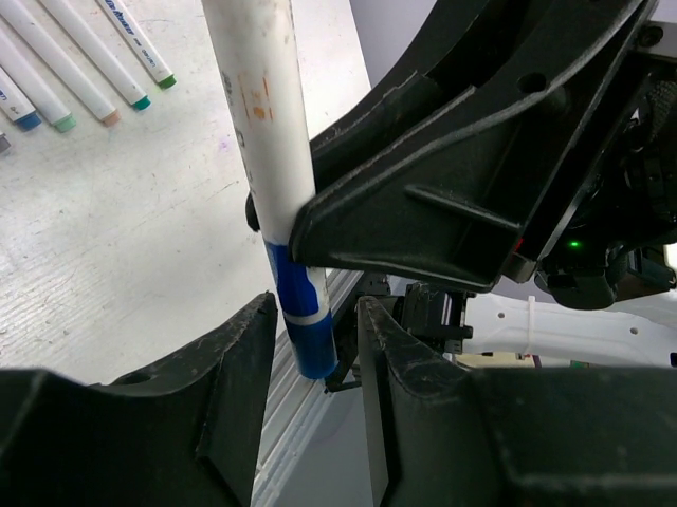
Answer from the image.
Question: Would the white pen at 71,21 remain out ahead of the end effector after it moves 13 centimeters forward? Reply YES or NO.
Answer: YES.

Question: My fingers vs the white pen at 71,21: how far apart, left to right, in centimetres?
Answer: 15.2 left

